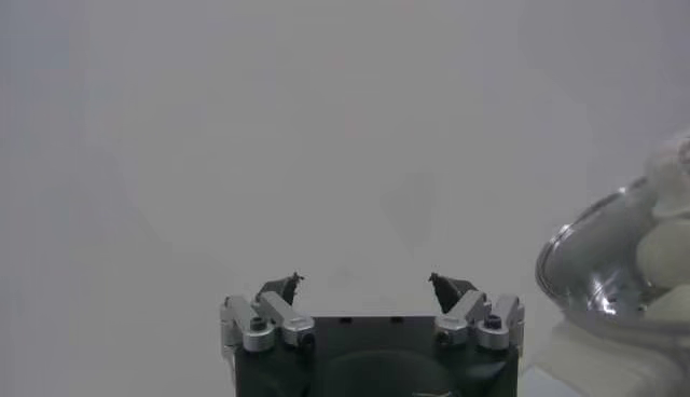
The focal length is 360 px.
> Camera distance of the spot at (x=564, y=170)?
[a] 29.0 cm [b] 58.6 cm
[b] 58.6 cm
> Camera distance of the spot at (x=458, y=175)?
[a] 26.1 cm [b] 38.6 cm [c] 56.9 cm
[c] 56.9 cm
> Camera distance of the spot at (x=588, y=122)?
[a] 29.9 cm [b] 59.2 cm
[b] 59.2 cm
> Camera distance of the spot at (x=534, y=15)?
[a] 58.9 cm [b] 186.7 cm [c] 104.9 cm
[a] 58.9 cm
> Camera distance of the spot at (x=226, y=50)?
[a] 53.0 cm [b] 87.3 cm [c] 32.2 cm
[a] 53.0 cm
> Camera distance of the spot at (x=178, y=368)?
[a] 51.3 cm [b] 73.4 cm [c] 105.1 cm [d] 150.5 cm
[a] 51.3 cm
